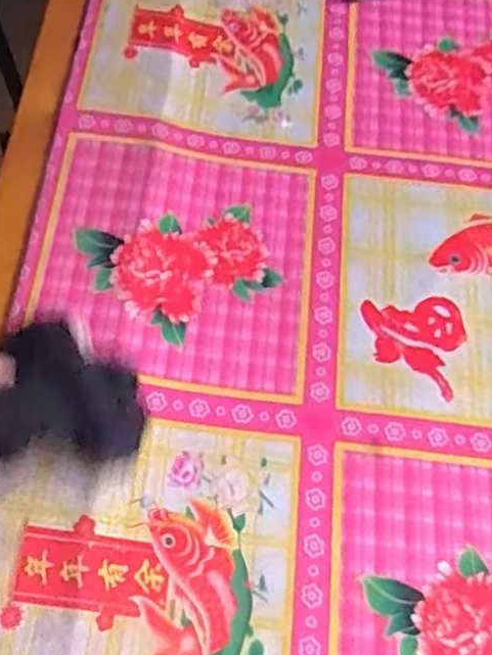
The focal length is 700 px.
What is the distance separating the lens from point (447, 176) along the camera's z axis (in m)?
0.670

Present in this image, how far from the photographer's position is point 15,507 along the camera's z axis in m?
0.463

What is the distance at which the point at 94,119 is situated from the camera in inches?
25.29

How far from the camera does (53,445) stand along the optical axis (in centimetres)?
47.0

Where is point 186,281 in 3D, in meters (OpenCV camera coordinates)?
(-0.050, -0.036, 0.582)

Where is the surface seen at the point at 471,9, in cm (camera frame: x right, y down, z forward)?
(23.0, -32.6, 78.4)

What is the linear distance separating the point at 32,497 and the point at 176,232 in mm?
255

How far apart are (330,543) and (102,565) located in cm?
16.0

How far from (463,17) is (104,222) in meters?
0.449

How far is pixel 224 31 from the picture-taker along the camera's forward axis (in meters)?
0.729

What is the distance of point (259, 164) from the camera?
2.144 ft

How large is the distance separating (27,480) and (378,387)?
27.6 centimetres

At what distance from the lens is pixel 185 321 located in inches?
22.21

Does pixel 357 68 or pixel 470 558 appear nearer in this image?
pixel 470 558

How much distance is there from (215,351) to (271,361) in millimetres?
45

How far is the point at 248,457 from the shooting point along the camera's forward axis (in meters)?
0.517

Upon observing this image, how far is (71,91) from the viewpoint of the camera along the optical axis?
2.141ft

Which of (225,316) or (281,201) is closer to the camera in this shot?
(225,316)

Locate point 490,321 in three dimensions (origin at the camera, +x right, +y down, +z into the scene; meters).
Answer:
(0.199, -0.003, 0.596)

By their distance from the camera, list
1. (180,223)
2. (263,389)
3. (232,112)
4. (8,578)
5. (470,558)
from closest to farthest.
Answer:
(8,578)
(470,558)
(263,389)
(180,223)
(232,112)

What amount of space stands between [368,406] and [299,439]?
62 millimetres

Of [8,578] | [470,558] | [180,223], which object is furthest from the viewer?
[180,223]

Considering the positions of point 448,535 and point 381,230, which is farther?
point 381,230
